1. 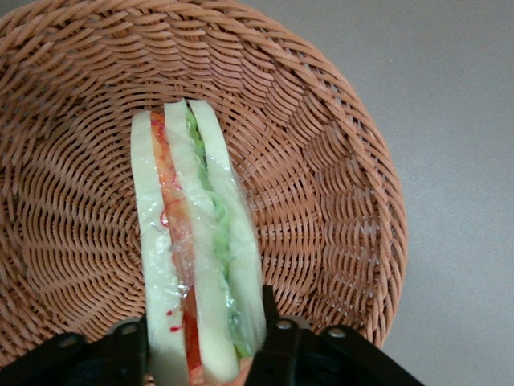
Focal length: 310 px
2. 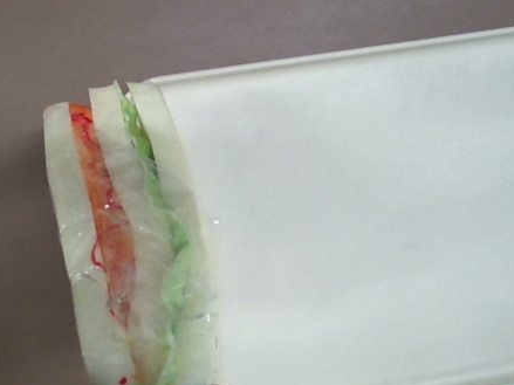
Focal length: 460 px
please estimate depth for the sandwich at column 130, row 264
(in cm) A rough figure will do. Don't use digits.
eleven centimetres
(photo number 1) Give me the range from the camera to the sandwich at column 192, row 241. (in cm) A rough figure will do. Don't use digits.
fourteen centimetres
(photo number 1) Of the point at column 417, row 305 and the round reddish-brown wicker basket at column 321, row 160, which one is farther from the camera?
the point at column 417, row 305
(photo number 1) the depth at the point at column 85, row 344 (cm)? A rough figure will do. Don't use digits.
ten centimetres
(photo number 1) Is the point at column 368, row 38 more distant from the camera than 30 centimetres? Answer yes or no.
no
